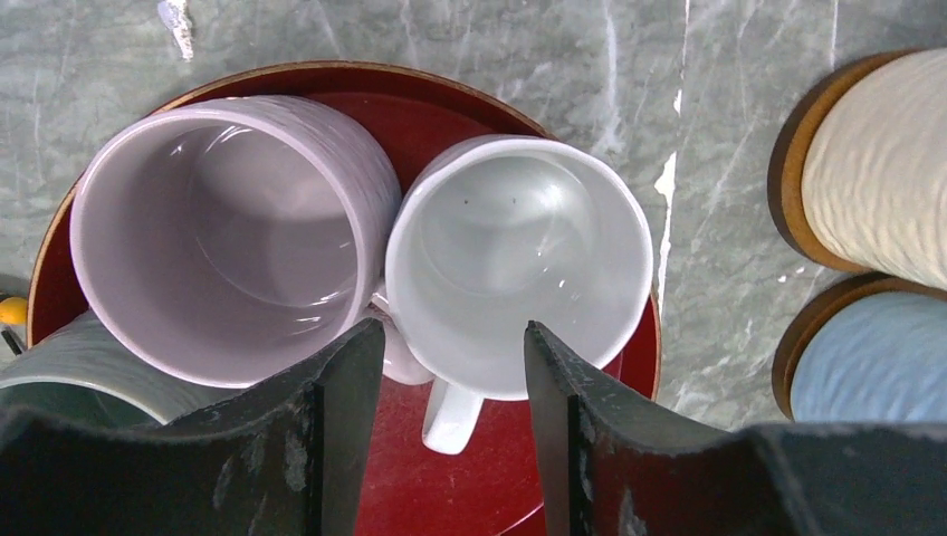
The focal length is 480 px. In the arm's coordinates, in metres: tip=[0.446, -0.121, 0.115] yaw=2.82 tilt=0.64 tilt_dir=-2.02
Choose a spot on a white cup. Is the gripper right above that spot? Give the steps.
White cup: at (520, 240)
Spot straight below the gripper: (443, 263)
Gap right in the image ≈ 0.038 m
Gap up in the image ≈ 0.009 m
Image right, in the arm's axes = (cos(yaw), sin(yaw)) = (cos(2.82), sin(2.82)) = (-0.949, 0.316)
Image up, in the arm's axes = (-sin(yaw), cos(yaw)) = (-0.316, -0.949)
Move = gap right × image right + gap up × image up = 0.038 × (-0.949, 0.316) + 0.009 × (-0.316, -0.949) = (-0.039, 0.003) m
New position = tip + move = (0.446, -0.121) + (-0.039, 0.003) = (0.407, -0.118) m
Length of the move = √((-0.039)² + 0.003²) = 0.039 m
Lined up (within 0.02 m)? 0.039 ≥ 0.02, so no
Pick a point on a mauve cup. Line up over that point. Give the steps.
Mauve cup: at (238, 194)
Spot straight below the gripper: (443, 263)
Gap right in the image ≈ -0.094 m
Gap up in the image ≈ 0.032 m
Image right, in the arm's axes = (cos(yaw), sin(yaw)) = (cos(2.82), sin(2.82)) = (-0.949, 0.316)
Image up, in the arm's axes = (-sin(yaw), cos(yaw)) = (-0.316, -0.949)
Move = gap right × image right + gap up × image up = -0.094 × (-0.949, 0.316) + 0.032 × (-0.316, -0.949) = (0.079, -0.060) m
New position = tip + move = (0.446, -0.121) + (0.079, -0.060) = (0.525, -0.181) m
Length of the move = √(0.079² + (-0.060)²) = 0.099 m
Lined up already (within 0.02 m)? 0.099 ≥ 0.02, so no
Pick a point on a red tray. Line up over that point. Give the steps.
Red tray: at (432, 494)
Spot straight below the gripper: (443, 263)
Gap right in the image ≈ -0.007 m
Gap up in the image ≈ -0.147 m
Image right, in the arm's axes = (cos(yaw), sin(yaw)) = (cos(2.82), sin(2.82)) = (-0.949, 0.316)
Image up, in the arm's axes = (-sin(yaw), cos(yaw)) = (-0.316, -0.949)
Move = gap right × image right + gap up × image up = -0.007 × (-0.949, 0.316) + (-0.147) × (-0.316, -0.949) = (0.053, 0.137) m
New position = tip + move = (0.446, -0.121) + (0.053, 0.137) = (0.499, 0.016) m
Length of the move = √(0.053² + 0.137²) = 0.147 m
Lined up already (within 0.02 m)? 0.147 ≥ 0.02, so no
